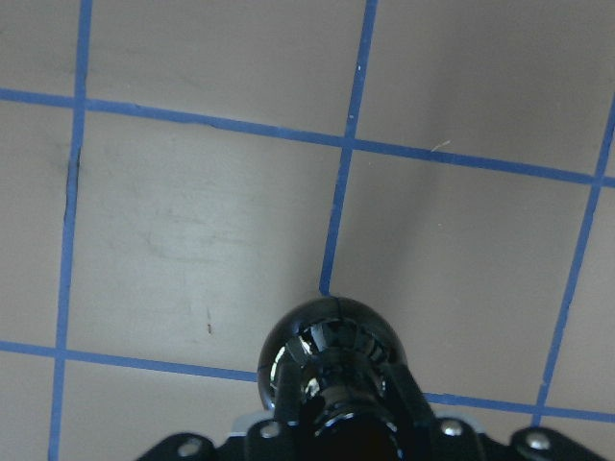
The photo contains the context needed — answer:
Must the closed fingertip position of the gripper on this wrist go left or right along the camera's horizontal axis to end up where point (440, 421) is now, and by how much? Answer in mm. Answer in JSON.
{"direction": "right", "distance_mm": 22}

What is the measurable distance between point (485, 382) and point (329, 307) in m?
0.307

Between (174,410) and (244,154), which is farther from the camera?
(174,410)

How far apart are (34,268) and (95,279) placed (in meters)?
0.057

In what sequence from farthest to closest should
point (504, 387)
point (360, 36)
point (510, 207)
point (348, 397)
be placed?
point (504, 387)
point (510, 207)
point (360, 36)
point (348, 397)

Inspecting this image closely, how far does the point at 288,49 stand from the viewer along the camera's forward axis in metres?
0.390

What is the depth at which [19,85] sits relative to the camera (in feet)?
1.265

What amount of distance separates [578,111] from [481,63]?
0.102m

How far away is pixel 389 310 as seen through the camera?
0.432 m

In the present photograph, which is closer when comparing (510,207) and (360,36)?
(360,36)

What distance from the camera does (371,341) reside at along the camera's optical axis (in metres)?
0.204

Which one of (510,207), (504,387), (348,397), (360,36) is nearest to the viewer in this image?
(348,397)

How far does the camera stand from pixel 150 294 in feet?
1.376

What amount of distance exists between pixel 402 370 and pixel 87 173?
1.161ft

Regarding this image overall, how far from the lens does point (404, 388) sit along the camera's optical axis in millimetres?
139

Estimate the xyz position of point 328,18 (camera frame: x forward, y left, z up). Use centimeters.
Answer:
(38.7, -1.4, 18.4)

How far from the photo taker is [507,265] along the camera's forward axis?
42.9 centimetres

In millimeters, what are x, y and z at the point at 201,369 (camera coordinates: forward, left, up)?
(433, 108, -136)

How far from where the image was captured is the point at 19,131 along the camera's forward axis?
0.392 metres

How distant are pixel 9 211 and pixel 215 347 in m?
0.225

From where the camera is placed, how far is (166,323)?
425 mm

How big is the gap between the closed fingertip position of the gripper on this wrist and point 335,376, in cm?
0.8

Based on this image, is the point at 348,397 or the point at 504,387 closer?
the point at 348,397

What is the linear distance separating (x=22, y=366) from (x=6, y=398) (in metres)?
0.038

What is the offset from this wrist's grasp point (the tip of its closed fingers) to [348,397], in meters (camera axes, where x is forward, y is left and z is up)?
(-0.013, 0.000, 0.003)

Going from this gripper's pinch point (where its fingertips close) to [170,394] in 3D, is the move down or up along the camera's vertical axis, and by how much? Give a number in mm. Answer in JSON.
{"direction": "down", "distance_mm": 103}

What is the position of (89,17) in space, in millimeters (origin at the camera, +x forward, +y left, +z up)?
(379, 190, 182)
